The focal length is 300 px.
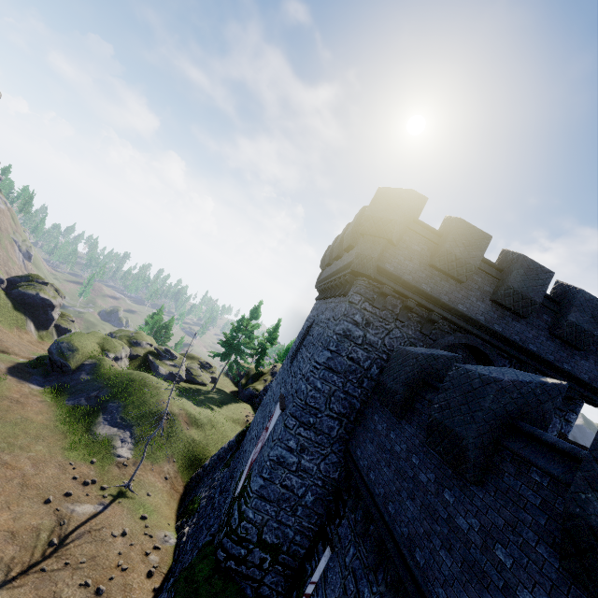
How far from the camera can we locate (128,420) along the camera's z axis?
19953 millimetres

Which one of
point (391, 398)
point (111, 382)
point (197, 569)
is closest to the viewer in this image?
point (391, 398)

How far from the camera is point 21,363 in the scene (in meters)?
24.8

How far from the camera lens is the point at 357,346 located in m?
10.7

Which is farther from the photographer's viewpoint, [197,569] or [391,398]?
[197,569]

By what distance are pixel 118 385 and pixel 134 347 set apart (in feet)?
42.1

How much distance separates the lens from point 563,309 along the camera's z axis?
10.6 m

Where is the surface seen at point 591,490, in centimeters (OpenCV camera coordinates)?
(316, 206, 323)

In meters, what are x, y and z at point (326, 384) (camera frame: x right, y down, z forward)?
(0.97, 3.02, 10.55)

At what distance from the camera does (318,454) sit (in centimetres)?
1046

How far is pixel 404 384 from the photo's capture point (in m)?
8.05

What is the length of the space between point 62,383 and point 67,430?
265 inches

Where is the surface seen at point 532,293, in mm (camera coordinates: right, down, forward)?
(7949, -175, 10195)

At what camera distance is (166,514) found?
16.1 m

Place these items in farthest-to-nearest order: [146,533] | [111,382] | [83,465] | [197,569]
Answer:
[111,382] > [83,465] > [146,533] > [197,569]

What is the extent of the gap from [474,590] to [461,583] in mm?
248

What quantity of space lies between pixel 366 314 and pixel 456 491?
609 cm

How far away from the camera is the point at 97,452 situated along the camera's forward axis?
17.4 m

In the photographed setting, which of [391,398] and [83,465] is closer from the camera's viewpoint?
[391,398]

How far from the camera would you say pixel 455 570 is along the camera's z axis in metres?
4.70

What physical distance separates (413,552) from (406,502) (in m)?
0.91

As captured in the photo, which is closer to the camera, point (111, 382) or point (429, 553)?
point (429, 553)

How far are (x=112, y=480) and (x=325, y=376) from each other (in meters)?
14.0
